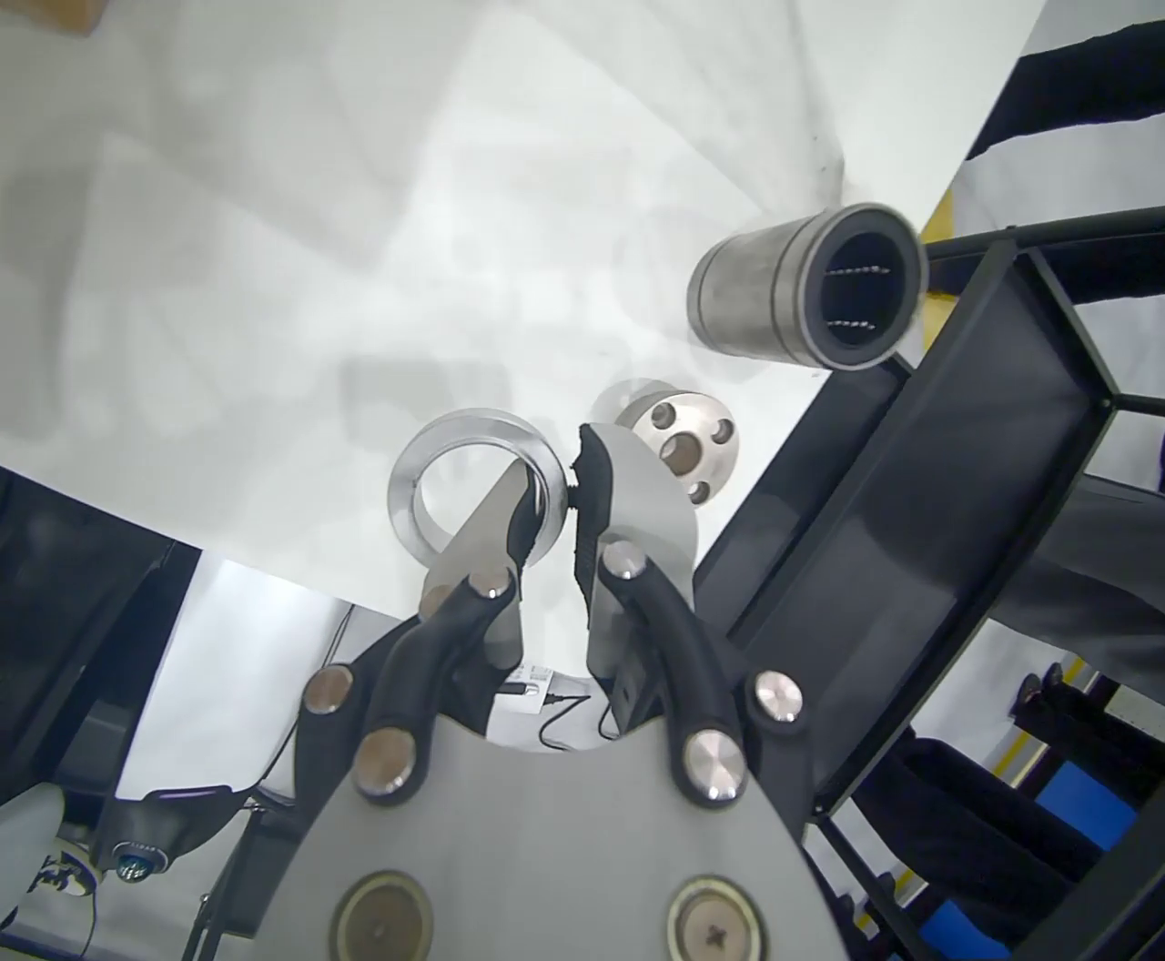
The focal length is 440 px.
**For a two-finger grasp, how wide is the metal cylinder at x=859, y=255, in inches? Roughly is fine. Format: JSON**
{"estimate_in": 2}

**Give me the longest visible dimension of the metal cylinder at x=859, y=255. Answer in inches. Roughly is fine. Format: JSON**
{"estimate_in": 3}

